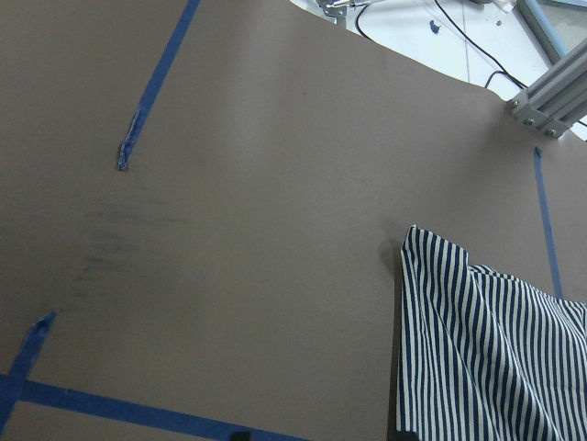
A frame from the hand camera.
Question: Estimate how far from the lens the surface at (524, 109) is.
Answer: The camera sees the surface at (524, 109) at a depth of 47.8 cm.

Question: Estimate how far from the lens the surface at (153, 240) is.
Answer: The camera sees the surface at (153, 240) at a depth of 28.3 cm.

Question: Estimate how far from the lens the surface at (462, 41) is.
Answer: The camera sees the surface at (462, 41) at a depth of 74.2 cm.

